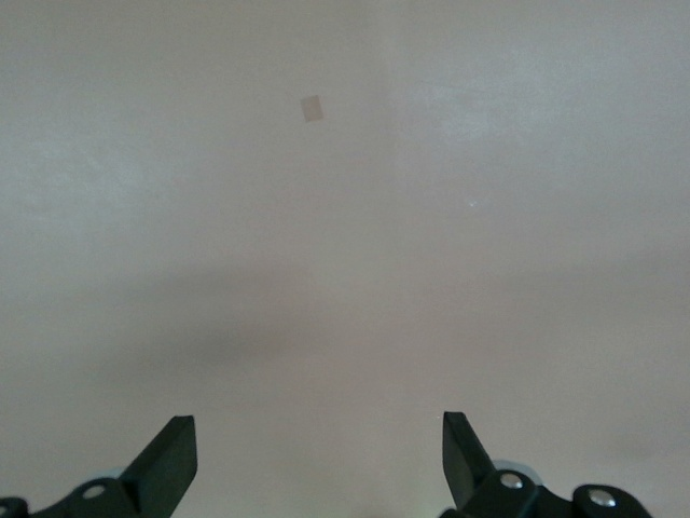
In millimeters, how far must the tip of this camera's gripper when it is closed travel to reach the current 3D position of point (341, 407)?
473

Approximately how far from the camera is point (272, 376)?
602 millimetres

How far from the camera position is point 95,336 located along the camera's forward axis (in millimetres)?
586

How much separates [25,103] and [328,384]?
1.776 feet

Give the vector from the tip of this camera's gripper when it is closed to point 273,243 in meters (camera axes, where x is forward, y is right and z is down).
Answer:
(0.400, -0.091, -0.090)

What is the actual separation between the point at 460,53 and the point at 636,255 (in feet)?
1.20

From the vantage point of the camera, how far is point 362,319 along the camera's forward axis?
587 millimetres

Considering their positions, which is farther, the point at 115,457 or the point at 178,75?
the point at 115,457

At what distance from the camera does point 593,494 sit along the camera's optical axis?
97 mm

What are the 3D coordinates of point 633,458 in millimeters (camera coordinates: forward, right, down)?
(636, 438, 299)

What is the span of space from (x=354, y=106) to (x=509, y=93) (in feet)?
0.65

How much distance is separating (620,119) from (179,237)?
600 mm

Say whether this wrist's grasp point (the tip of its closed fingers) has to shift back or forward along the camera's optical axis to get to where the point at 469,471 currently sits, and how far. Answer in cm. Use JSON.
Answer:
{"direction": "back", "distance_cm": 4.9}

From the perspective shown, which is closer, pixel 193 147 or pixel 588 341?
pixel 193 147

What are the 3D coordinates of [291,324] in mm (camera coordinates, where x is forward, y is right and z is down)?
(587, -80, 85)

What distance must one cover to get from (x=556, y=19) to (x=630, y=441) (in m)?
0.61

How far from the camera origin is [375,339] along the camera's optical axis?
1.947 ft

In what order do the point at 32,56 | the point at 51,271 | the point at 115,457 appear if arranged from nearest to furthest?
1. the point at 32,56
2. the point at 51,271
3. the point at 115,457

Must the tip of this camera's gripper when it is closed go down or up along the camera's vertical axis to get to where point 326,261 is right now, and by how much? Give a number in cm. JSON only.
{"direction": "up", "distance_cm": 6.5}

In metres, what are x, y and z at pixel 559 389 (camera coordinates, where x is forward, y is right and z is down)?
(0.612, 0.311, 0.185)

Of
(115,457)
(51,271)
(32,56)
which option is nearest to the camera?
(32,56)

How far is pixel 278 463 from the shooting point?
0.63 metres

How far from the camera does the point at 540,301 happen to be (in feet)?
1.92

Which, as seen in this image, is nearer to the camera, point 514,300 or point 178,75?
point 178,75

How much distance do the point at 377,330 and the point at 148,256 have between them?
33.1 centimetres

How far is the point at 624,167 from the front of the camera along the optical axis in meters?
0.55

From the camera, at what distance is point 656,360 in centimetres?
60.5
